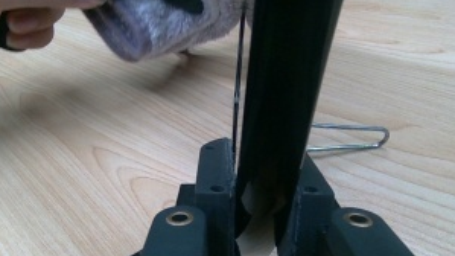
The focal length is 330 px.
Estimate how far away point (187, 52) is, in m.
0.302
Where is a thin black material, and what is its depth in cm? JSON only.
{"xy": [299, 0], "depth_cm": 5.1}
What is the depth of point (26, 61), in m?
0.340
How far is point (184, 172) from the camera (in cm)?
19.0
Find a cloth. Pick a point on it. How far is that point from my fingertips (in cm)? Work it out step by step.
Where the fingertips would meet: at (249, 176), depth ~ 11.2 cm
Cloth: at (146, 29), depth ~ 19.3 cm
Ahead = object depth - fingertip depth = 19.3 - 11.2 = 8.1 cm
Right of the fingertips ~ -5.3 cm
Down from the fingertips ~ -8.1 cm
Total distance = sqrt(ahead**2 + right**2 + down**2) = sqrt(8.1**2 + (-5.3)**2 + (-8.1)**2) = 12.6 cm
